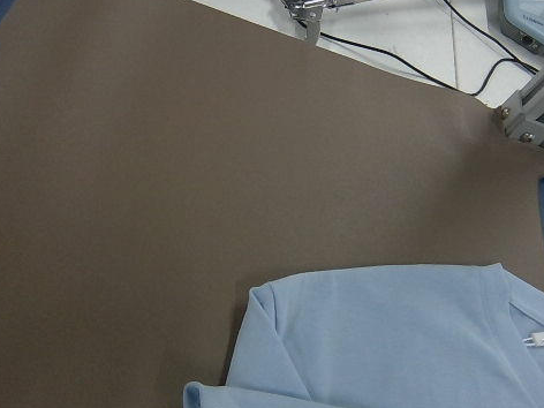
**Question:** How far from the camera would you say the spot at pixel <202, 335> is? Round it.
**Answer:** Close to 27 centimeters.

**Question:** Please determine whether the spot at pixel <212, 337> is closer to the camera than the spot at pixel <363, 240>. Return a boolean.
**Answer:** true

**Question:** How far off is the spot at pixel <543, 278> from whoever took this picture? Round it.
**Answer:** About 36 centimeters from the camera.

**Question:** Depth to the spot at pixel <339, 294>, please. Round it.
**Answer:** Somewhere near 30 centimeters.

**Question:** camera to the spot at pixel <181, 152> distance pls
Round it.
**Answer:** It's roughly 32 centimeters from the lens.

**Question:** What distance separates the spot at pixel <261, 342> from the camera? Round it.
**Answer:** Roughly 27 centimeters.

